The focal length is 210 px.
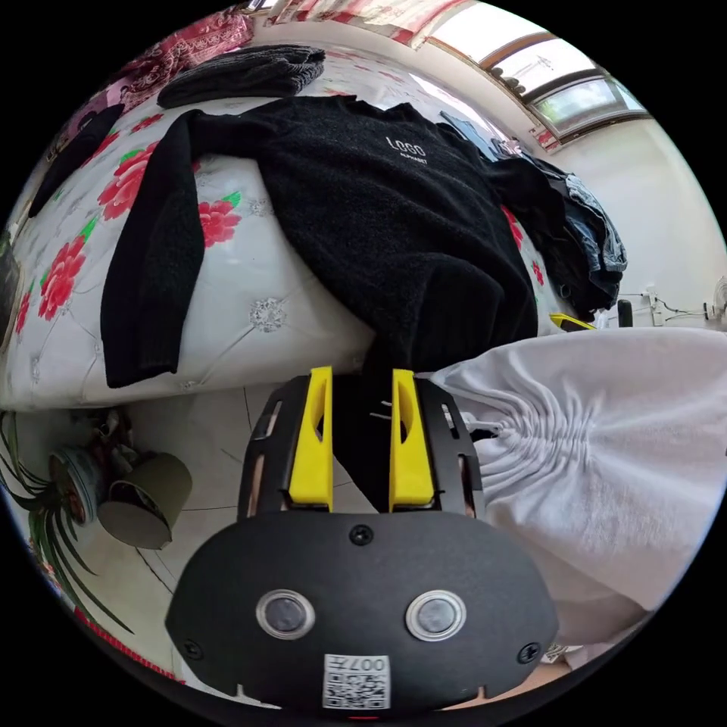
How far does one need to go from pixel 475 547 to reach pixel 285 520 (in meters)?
0.05

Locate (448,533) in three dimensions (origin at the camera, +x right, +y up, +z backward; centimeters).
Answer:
(2.3, -4.6, -4.6)

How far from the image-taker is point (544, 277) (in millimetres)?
555

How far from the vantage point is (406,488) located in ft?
0.21

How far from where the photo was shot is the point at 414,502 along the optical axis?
0.06 metres

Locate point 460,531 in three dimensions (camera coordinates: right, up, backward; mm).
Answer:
(27, -46, -46)

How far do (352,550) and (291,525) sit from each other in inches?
0.71

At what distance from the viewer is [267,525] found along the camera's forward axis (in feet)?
0.15

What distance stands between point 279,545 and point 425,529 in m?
0.04

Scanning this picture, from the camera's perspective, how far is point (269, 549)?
40 mm

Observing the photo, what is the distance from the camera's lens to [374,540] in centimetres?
4.5

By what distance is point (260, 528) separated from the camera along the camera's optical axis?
4.5 centimetres

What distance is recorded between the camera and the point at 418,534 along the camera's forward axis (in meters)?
0.05

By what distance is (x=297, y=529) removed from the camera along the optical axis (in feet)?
0.15

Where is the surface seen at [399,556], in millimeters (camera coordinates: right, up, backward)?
(9, -48, -41)
